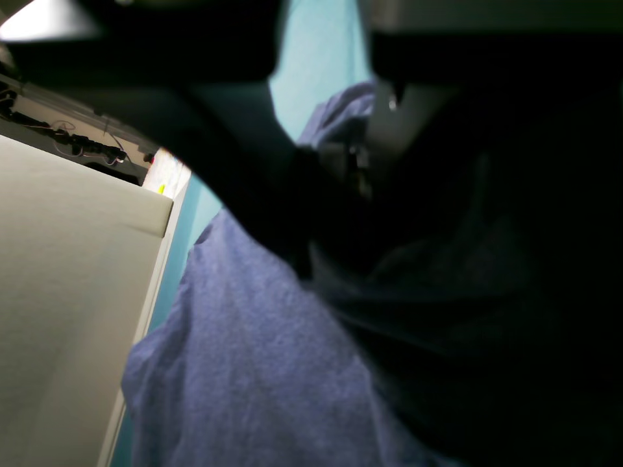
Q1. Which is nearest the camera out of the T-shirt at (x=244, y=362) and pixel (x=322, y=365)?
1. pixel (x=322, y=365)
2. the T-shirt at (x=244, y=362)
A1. 1

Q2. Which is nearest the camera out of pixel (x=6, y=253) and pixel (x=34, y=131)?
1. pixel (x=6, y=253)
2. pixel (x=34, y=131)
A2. 1

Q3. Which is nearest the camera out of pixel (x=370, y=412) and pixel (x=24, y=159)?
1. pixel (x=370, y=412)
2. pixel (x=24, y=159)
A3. 1

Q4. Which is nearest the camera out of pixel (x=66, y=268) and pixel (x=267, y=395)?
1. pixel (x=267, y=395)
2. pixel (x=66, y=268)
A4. 1

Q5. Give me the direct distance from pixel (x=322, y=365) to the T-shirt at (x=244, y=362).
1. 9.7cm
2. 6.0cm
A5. 1

